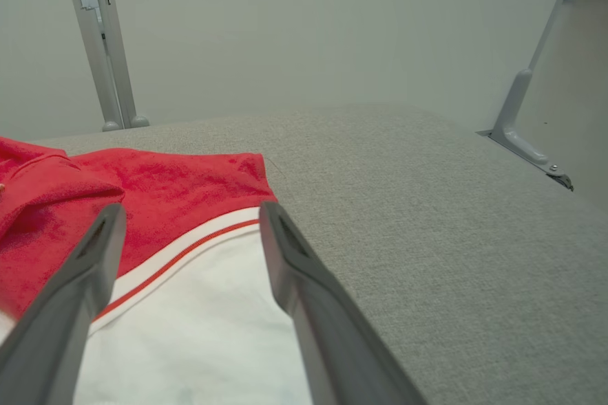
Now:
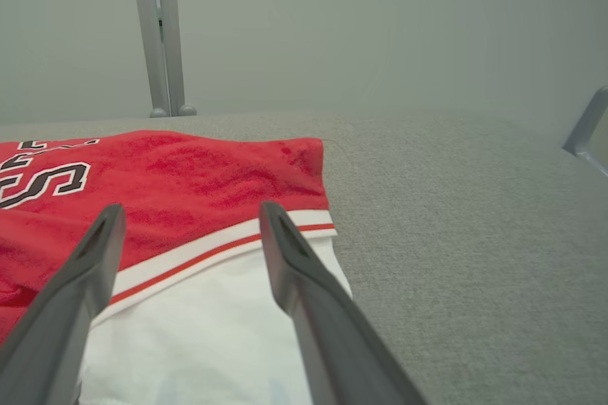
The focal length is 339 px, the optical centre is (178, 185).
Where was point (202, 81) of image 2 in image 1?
[150, 91]
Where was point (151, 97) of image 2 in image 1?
[102, 110]
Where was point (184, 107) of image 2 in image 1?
[136, 119]
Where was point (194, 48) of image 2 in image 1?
[139, 60]
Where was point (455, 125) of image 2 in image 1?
[375, 118]
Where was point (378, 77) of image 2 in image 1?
[317, 76]
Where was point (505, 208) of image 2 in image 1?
[414, 193]
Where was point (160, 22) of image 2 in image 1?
[103, 35]
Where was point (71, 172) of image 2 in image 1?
moved
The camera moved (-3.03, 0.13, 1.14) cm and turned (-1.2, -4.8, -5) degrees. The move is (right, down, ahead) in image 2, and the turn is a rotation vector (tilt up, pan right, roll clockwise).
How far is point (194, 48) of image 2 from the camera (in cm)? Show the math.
Same point in image 1: (139, 60)
Lens distortion: small
Without the rotation = (139, 60) rotated by (1.2, 4.8, 5) degrees = (179, 51)
Shift in x = 179 − 194 = -15 px
Pixels from centre = 179 − 178 = 1 px
Depth = (focal length × move right − pixels from centre × move ahead) / shift = (339 × (-3.03) − 1 × 1.14) / (-15) = (-1027.17 − 1.14) / (-15) = -1028.31 / (-15) = 68.6 cm
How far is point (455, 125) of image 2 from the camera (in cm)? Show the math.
Same point in image 1: (375, 118)
Lens distortion: too large to triangulate
Depth ≈ 34.5 cm
